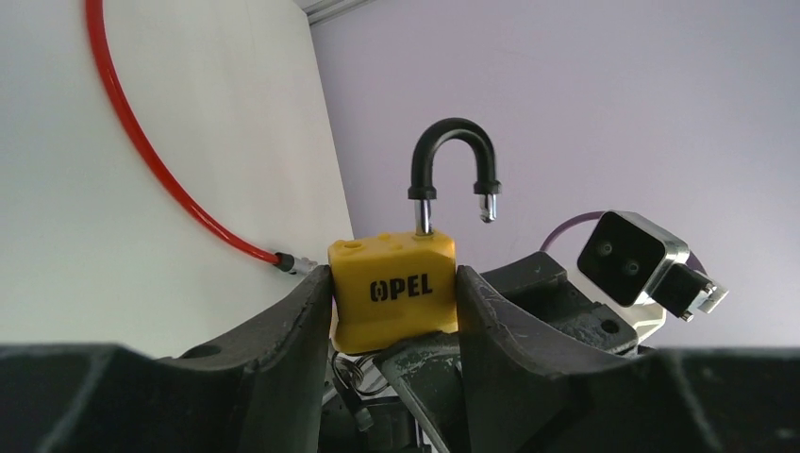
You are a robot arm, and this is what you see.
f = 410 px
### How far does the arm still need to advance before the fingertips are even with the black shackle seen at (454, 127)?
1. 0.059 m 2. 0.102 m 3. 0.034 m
3

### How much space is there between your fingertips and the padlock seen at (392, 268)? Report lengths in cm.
1.5 cm

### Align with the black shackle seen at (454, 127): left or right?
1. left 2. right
2

